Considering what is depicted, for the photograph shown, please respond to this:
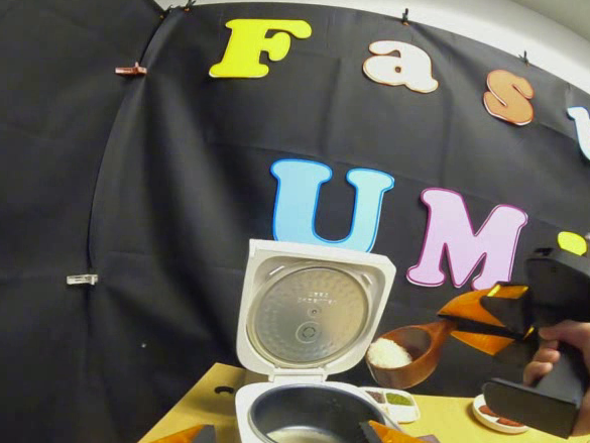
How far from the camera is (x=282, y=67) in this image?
88.2 cm

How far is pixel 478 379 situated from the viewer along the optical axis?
77.3cm

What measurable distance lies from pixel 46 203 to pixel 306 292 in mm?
678

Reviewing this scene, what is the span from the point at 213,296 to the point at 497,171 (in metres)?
0.938

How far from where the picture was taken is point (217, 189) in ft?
2.862

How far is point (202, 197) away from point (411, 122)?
64.0 cm

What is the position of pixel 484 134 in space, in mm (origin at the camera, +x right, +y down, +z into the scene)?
(572, -331, 838)

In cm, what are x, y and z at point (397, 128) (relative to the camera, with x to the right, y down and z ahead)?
(28.9, -31.1, 85.9)

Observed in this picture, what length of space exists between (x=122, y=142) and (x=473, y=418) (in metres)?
1.308

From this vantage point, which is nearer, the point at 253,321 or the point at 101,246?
the point at 253,321

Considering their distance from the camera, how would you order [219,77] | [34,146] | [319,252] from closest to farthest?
[319,252] → [34,146] → [219,77]

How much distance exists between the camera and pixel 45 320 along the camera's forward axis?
609 mm

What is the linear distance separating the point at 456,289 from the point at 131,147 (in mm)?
1052

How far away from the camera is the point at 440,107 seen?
0.853 meters

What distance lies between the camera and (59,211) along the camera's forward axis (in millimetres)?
673

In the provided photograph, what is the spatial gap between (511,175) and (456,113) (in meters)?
0.266

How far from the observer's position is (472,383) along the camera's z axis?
0.773 meters

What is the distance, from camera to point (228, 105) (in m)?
0.881

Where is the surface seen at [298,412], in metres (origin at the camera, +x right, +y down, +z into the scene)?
(0.008, 0.361, 0.455)

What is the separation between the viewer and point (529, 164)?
32.37 inches

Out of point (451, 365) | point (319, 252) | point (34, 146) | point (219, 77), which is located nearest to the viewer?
point (319, 252)

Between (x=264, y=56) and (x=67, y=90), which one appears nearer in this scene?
(x=67, y=90)
